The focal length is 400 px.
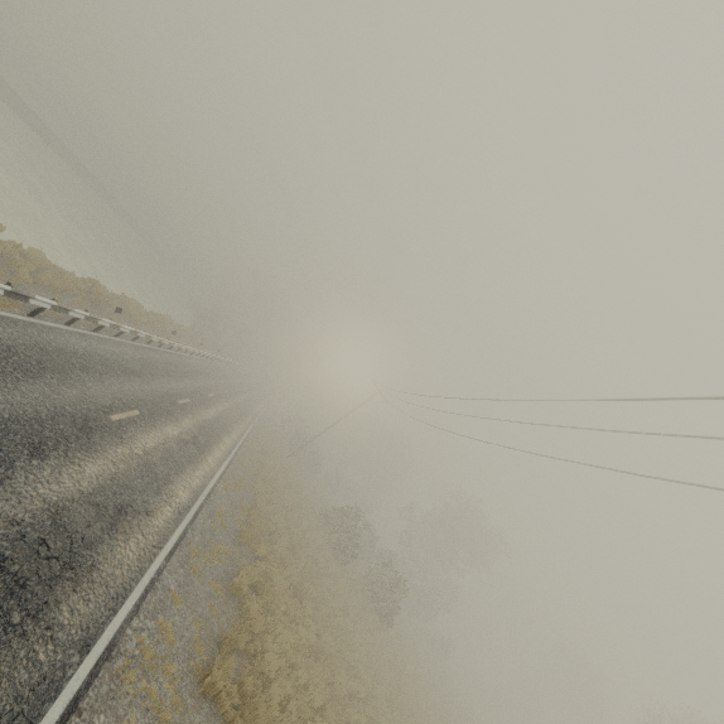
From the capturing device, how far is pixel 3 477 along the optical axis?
6.63 m

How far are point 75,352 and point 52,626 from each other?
9.29 metres

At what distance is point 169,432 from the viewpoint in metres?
15.1

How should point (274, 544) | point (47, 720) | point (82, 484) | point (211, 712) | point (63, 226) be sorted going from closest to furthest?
1. point (47, 720)
2. point (211, 712)
3. point (82, 484)
4. point (274, 544)
5. point (63, 226)

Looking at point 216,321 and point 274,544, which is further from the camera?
point 216,321

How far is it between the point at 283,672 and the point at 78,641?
6.73 metres

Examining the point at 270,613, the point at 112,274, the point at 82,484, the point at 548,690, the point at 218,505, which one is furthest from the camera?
the point at 548,690

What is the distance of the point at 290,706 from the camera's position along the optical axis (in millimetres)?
9525

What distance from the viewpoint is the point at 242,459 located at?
23793mm

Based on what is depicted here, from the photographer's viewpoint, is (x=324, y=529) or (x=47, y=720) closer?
(x=47, y=720)

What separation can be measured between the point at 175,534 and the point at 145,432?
4.01 metres

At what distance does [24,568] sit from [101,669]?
1.94m

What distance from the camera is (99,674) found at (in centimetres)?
594

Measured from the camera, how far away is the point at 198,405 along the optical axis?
21930mm

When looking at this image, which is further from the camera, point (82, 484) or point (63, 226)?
point (63, 226)

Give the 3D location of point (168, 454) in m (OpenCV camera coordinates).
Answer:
(-6.52, 3.15, 13.54)

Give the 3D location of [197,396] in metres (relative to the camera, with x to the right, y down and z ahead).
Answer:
(-9.40, 2.04, 23.09)
